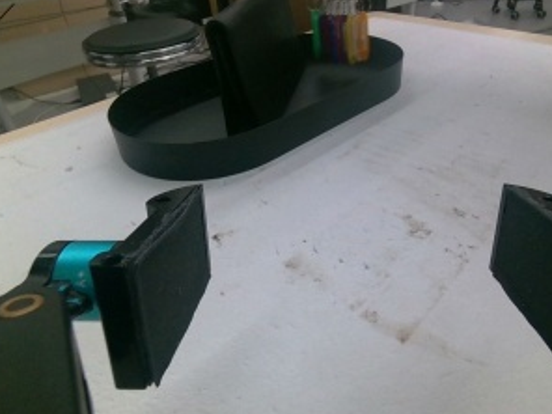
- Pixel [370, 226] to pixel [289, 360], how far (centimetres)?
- 9.6 cm
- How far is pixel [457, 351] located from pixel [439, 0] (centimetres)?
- 380.1 cm
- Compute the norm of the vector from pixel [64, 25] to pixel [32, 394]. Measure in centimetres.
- 219.0 cm
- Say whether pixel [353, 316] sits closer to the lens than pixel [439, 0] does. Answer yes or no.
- Yes
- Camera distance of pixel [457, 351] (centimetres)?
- 16.6 cm
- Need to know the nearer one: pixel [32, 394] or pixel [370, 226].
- Pixel [32, 394]
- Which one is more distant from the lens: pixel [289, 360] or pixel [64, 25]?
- Pixel [64, 25]
